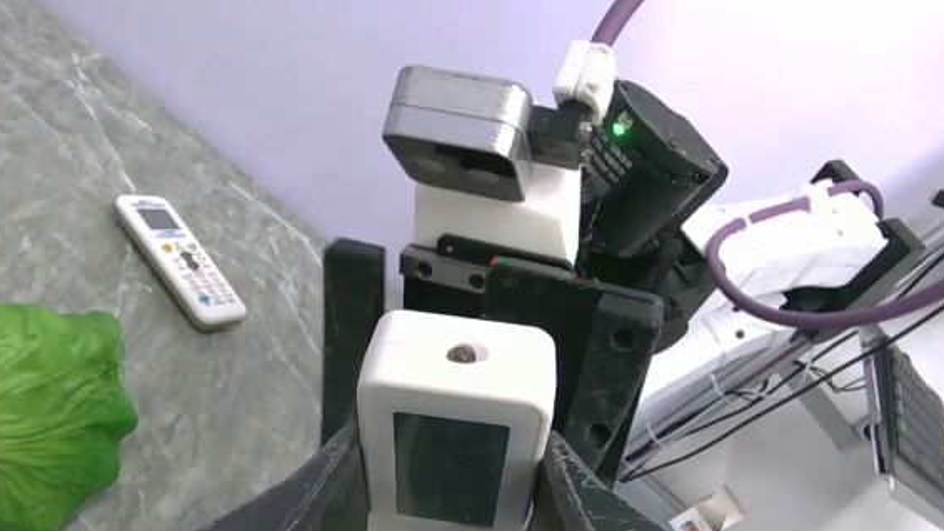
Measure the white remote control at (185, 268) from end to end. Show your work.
Real span: about 13.3 cm
Edge pixels: (133, 196), (226, 325)
Apparent span = sqrt((226 - 133)^2 + (325 - 196)^2) = 159 px
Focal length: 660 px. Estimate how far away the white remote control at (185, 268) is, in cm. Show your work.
Distance from the camera = focal length * real span / apparent span = 660 * 13.3 / 159 = 55.2 cm
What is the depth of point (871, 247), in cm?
44.5
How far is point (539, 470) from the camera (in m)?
0.13
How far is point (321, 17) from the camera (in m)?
0.67
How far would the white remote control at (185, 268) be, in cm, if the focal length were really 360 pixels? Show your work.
Distance from the camera = focal length * real span / apparent span = 360 * 13.3 / 159 = 30.1 cm
